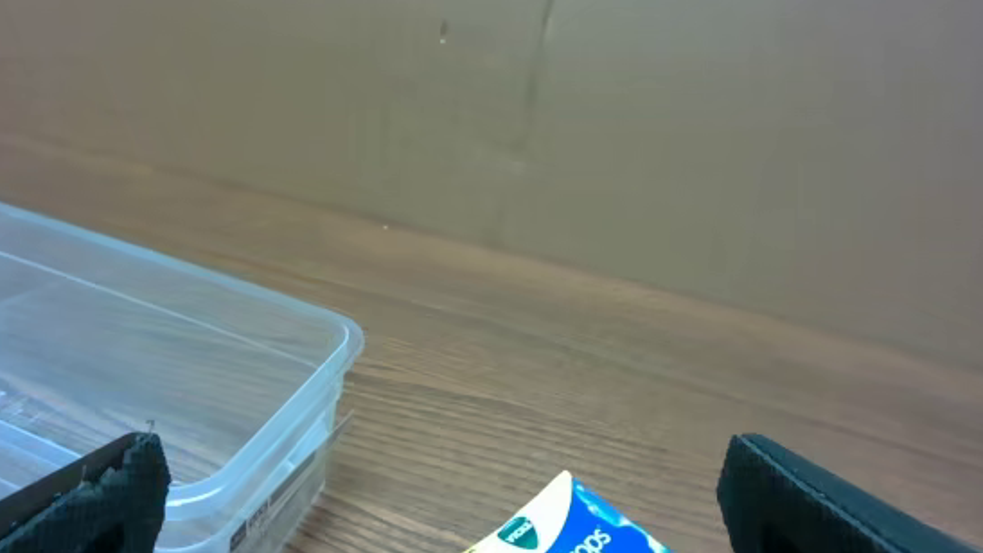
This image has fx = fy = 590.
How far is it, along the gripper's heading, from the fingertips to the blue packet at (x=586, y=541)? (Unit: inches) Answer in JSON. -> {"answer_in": 4.8}
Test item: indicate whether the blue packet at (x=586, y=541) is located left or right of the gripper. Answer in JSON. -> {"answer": "right"}
